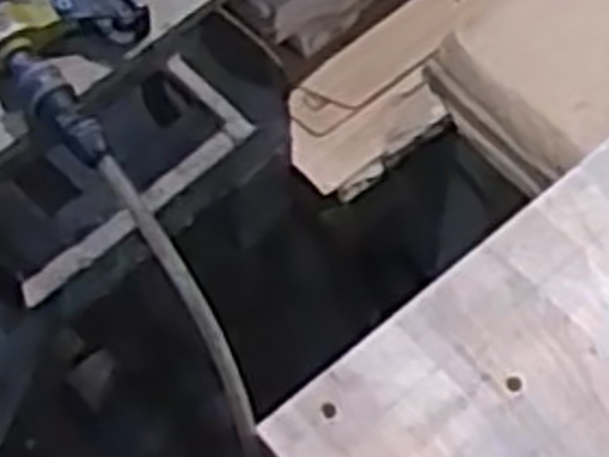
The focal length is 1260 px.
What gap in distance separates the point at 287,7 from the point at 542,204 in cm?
26.1

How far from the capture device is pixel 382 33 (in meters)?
1.027

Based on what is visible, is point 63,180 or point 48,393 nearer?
point 63,180

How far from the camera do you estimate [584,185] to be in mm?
834

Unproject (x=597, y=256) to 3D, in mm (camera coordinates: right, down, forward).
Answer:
(189, 18, 811)

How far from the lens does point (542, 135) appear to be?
2.892 feet

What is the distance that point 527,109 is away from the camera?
0.886 metres

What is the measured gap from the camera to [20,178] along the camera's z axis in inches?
33.43

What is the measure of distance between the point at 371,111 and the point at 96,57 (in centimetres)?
31.4

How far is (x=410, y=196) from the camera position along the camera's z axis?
1331 millimetres

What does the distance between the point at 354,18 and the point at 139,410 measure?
747mm

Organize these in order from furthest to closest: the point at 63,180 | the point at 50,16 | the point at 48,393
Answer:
the point at 48,393
the point at 63,180
the point at 50,16

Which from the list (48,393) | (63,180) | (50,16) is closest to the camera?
(50,16)

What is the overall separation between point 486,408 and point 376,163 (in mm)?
281

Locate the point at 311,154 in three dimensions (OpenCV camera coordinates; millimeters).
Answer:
(5, -58, 985)

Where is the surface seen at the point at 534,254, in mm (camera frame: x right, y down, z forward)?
(148, 17, 810)

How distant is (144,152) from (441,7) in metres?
0.304

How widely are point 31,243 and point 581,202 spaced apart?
363 millimetres

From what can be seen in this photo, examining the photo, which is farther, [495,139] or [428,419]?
[495,139]

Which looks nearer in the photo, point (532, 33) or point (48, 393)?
point (532, 33)

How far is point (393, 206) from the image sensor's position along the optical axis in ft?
4.382

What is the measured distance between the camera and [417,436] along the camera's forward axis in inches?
29.63

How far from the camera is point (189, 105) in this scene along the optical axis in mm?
905
